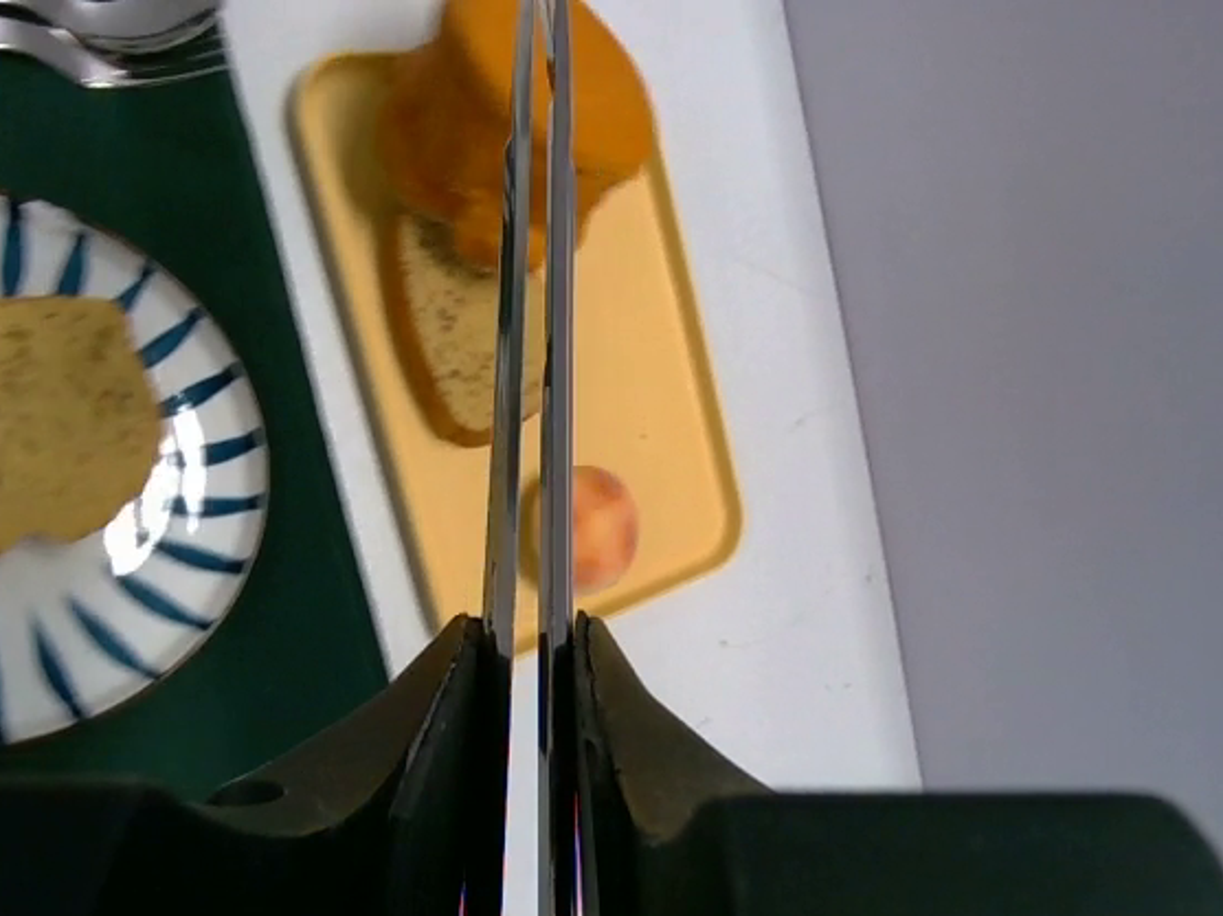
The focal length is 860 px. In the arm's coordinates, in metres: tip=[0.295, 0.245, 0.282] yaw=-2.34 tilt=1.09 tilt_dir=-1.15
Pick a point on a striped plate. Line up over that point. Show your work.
Striped plate: at (60, 631)
Spot straight below the gripper: (197, 617)
Gap right in the image ≈ -0.047 m
Gap up in the image ≈ -0.006 m
Image right, in the arm's axes = (cos(yaw), sin(yaw)) = (cos(-2.34), sin(-2.34)) = (-0.696, -0.718)
Image up, in the arm's axes = (-sin(yaw), cos(yaw)) = (0.718, -0.696)
Move = gap right · image right + gap up · image up = -0.047 · (-0.696, -0.718) + (-0.006) · (0.718, -0.696) = (0.028, 0.038) m
Target = tip + move = (0.295, 0.245) + (0.028, 0.038) = (0.323, 0.283) m
Length of the move = √(0.028² + 0.038²) = 0.047 m
Lined up before moving (within 0.02 m)? 0.047 ≥ 0.02, so no
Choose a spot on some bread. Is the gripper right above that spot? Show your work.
Bread: at (9, 411)
Spot straight below the gripper: (197, 617)
Gap right in the image ≈ -0.070 m
Gap up in the image ≈ 0.072 m
Image right, in the arm's axes = (cos(yaw), sin(yaw)) = (cos(-2.34), sin(-2.34)) = (-0.696, -0.718)
Image up, in the arm's axes = (-sin(yaw), cos(yaw)) = (0.718, -0.696)
Move = gap right · image right + gap up · image up = -0.070 · (-0.696, -0.718) + 0.072 · (0.718, -0.696) = (0.100, 0.000) m
Target = tip + move = (0.295, 0.245) + (0.100, 0.000) = (0.395, 0.245) m
Length of the move = √(0.100² + 0.000²) = 0.100 m
Lined up (within 0.02 m)? 0.100 ≥ 0.02, so no
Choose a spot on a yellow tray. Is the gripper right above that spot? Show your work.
Yellow tray: at (648, 427)
Spot straight below the gripper: (197, 617)
Gap right in the image ≈ 0.253 m
Gap up in the image ≈ 0.114 m
Image right, in the arm's axes = (cos(yaw), sin(yaw)) = (cos(-2.34), sin(-2.34)) = (-0.696, -0.718)
Image up, in the arm's axes = (-sin(yaw), cos(yaw)) = (0.718, -0.696)
Move = gap right · image right + gap up · image up = 0.253 · (-0.696, -0.718) + 0.114 · (0.718, -0.696) = (-0.094, -0.261) m
Target = tip + move = (0.295, 0.245) + (-0.094, -0.261) = (0.201, -0.016) m
Length of the move = √((-0.094)² + (-0.261)²) = 0.277 m
Lined up (within 0.02 m)? 0.277 ≥ 0.02, so no
